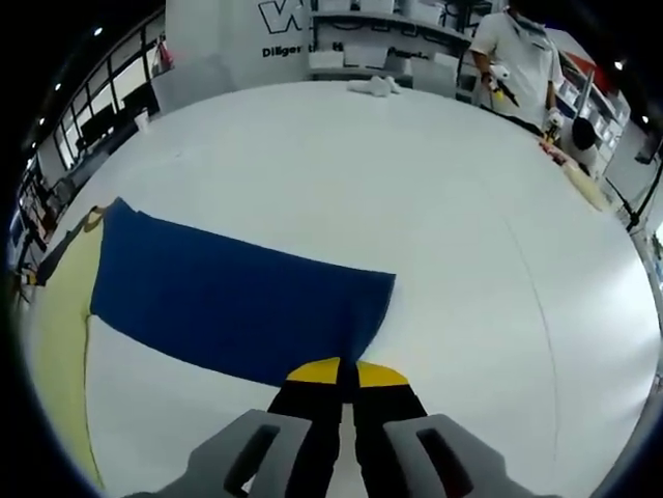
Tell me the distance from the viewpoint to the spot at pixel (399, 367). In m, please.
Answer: About 0.121 meters.
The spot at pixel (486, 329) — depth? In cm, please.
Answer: About 13.4 centimeters.
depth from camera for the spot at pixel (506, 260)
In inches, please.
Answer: About 6.7 inches.
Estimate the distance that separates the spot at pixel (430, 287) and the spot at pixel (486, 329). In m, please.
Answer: About 0.057 meters.
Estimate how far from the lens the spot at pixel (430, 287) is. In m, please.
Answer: About 0.154 meters.
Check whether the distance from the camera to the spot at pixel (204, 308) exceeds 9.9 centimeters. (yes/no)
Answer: Yes.
